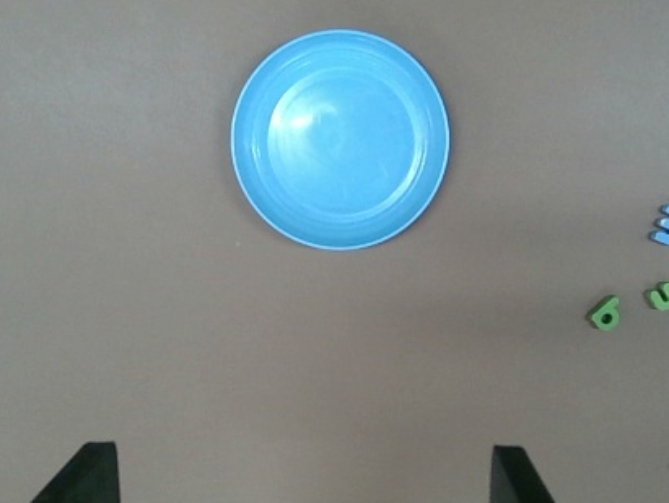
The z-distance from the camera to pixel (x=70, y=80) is 595 millimeters.
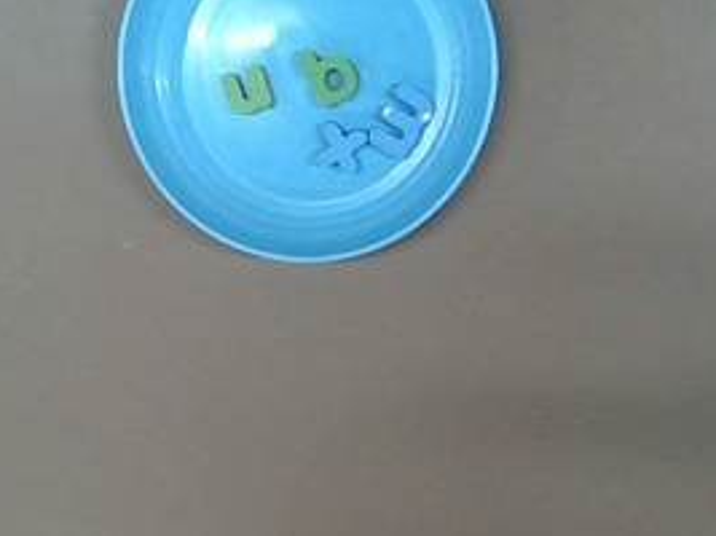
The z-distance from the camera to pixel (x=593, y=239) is 594 millimeters.
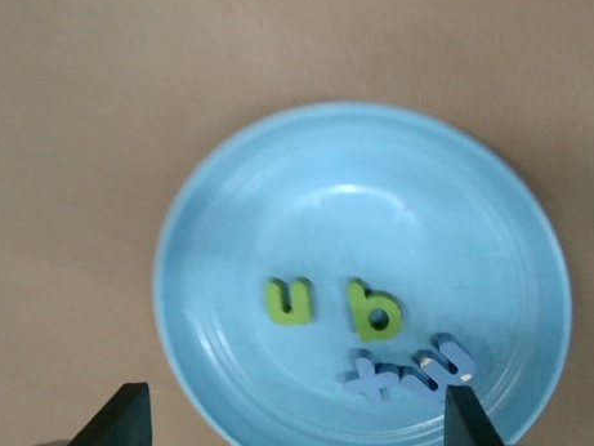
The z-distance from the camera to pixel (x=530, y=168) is 224 millimeters.
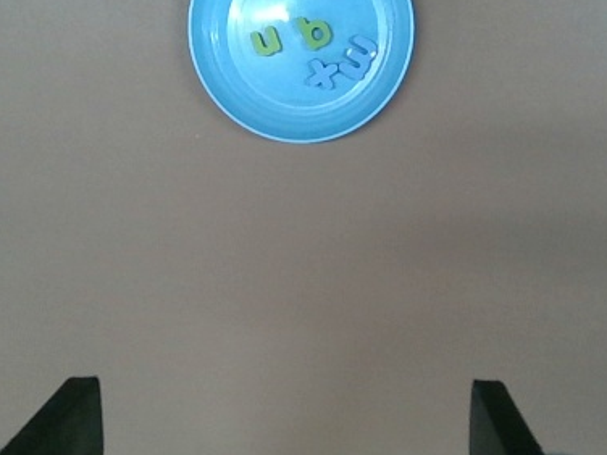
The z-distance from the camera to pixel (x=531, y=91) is 566 millimeters.
